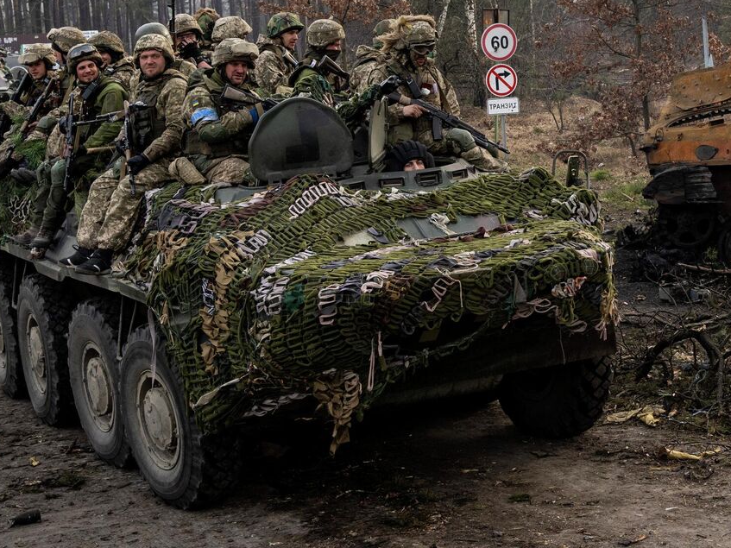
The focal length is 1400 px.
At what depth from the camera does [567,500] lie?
7029 mm

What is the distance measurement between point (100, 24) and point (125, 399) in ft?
183

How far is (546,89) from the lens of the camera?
35103 millimetres

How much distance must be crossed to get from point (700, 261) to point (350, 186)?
779 cm

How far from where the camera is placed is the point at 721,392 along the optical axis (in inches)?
341

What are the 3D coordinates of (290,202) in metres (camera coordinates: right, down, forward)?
(-0.38, -0.37, 7.26)

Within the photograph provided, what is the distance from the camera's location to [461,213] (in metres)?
7.40

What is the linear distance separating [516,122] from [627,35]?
3.74 meters

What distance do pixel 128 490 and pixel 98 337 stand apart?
0.98m

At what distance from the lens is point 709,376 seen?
9.06 metres

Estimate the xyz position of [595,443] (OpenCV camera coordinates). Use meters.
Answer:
(1.34, 0.99, 8.13)

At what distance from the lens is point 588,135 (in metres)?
23.0

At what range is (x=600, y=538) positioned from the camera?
20.9 ft

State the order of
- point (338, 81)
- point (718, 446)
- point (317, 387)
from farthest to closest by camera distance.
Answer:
1. point (338, 81)
2. point (718, 446)
3. point (317, 387)

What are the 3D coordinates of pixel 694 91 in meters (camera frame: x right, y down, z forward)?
(3.59, -1.99, 15.02)

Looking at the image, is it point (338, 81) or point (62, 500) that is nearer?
point (62, 500)

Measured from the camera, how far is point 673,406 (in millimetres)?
8795

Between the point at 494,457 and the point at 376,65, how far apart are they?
2.83 meters

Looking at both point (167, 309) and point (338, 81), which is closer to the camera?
point (167, 309)

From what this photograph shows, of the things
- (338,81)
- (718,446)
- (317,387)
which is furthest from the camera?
(338,81)

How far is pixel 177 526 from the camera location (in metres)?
7.25

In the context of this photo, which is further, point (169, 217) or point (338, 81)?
point (338, 81)

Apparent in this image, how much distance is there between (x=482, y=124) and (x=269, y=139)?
70.5 feet
